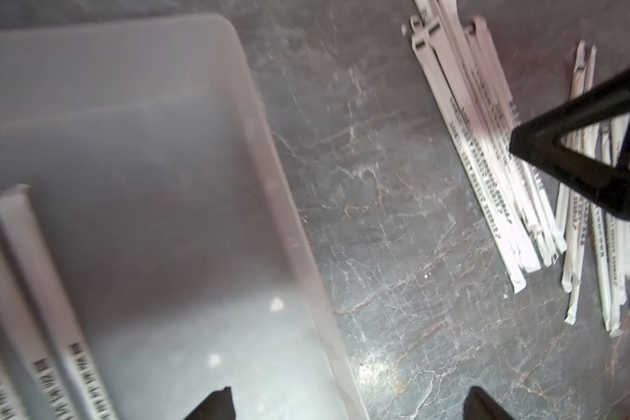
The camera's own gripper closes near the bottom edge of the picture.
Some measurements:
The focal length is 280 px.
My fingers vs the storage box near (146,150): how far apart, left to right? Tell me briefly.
Roughly 120mm left for the storage box near (146,150).
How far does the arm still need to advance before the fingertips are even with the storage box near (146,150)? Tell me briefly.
It's 110mm.
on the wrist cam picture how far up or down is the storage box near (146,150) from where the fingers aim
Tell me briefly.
Looks like 60mm up.
